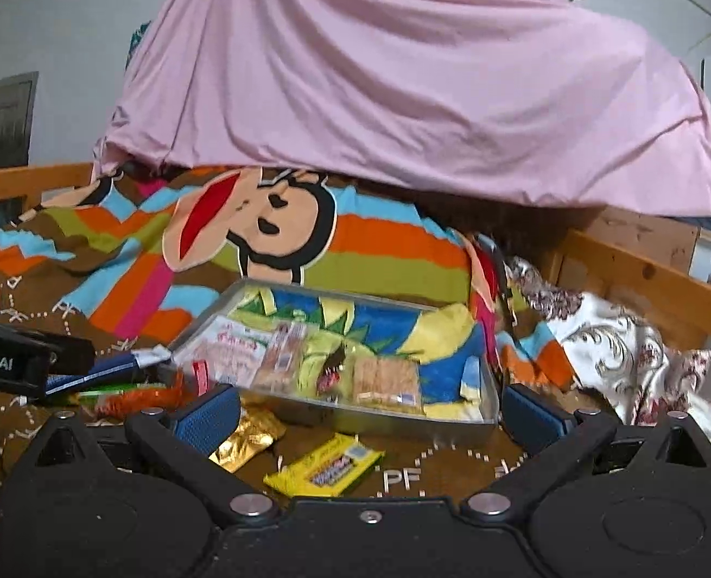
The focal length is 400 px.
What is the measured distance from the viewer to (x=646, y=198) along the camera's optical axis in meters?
0.620

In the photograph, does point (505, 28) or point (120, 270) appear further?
point (505, 28)

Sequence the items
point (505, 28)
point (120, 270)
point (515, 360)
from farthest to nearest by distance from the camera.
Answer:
point (505, 28) → point (120, 270) → point (515, 360)

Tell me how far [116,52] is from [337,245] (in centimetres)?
111.6

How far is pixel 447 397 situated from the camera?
43.0 centimetres

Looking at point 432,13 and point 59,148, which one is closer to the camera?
point 432,13

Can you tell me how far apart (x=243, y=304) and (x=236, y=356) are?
14.7 centimetres

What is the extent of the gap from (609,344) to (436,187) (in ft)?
1.528

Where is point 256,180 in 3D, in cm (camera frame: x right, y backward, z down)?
(-19.8, -77.2, -21.5)

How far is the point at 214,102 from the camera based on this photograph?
898 mm

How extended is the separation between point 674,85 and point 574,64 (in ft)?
0.930

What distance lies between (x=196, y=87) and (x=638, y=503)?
44.12 inches

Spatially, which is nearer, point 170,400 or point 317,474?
point 317,474

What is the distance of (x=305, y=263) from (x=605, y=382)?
0.479 m

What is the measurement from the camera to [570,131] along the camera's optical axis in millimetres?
672

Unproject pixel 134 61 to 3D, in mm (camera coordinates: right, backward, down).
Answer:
(-593, -836, -602)

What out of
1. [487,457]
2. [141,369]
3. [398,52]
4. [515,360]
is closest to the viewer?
[487,457]

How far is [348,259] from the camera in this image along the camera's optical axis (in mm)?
670

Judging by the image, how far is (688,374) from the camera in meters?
0.310

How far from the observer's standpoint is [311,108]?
839 millimetres

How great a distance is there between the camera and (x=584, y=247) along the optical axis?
67.8 cm

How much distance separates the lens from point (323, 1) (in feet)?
2.658

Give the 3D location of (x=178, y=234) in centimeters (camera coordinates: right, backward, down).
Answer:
(-29.8, -63.4, -9.1)
